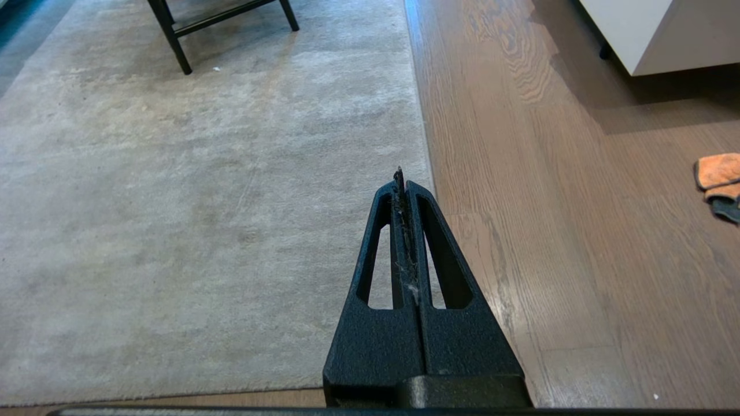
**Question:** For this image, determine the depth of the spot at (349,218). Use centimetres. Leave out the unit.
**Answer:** 85.7

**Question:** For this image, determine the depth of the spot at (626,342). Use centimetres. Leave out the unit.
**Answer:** 65.1

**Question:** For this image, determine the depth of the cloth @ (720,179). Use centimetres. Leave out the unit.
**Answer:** 77.2

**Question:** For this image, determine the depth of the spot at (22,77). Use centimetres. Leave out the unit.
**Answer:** 137.4

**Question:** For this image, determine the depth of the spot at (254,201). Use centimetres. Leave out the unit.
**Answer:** 91.9

